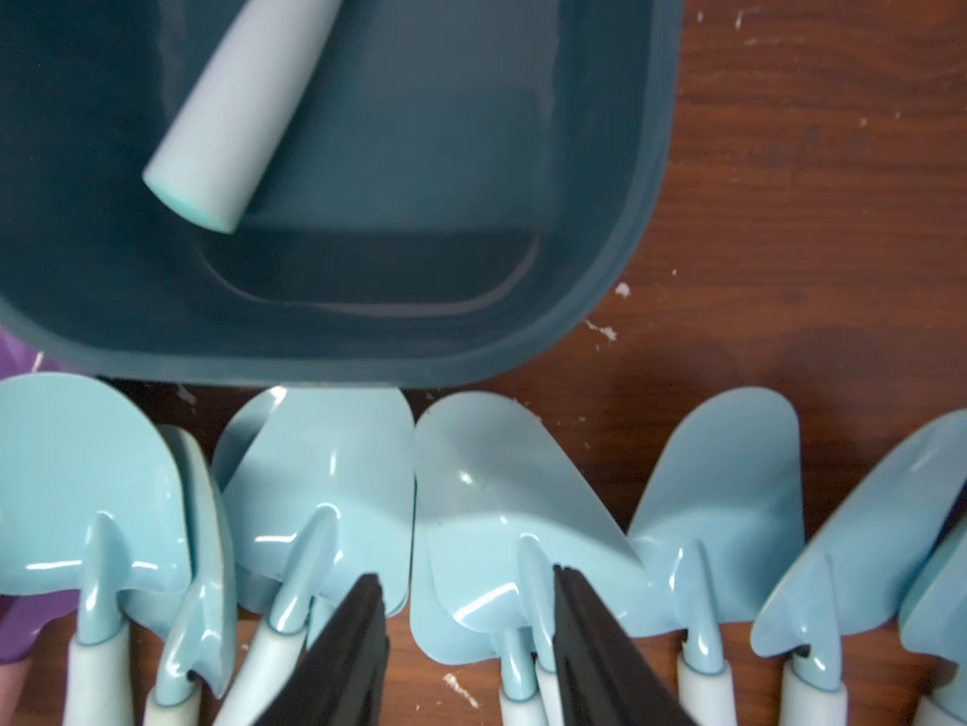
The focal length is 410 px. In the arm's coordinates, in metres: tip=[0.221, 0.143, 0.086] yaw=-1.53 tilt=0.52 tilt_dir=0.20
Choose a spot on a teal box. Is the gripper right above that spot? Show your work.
Teal box: pixel (44, 251)
Where the gripper would land: (468, 525)
Error right in the image ≈ -0.123 m
Error up in the image ≈ 0.082 m
Image right, in the arm's axes = (cos(yaw), sin(yaw)) = (cos(-1.53), sin(-1.53)) = (0.041, -0.999)
Image up, in the arm's axes = (-sin(yaw), cos(yaw)) = (0.999, 0.041)
Move = error right × image right + error up × image up = -0.123 × (0.041, -0.999) + 0.082 × (0.999, 0.041) = (0.077, 0.126) m
Target = tip + move = (0.221, 0.143) + (0.077, 0.126) = (0.298, 0.269) m
Length of the move = √(0.077² + 0.126²) = 0.148 m
Lined up (within 0.02 m)? 0.148 ≥ 0.02, so no
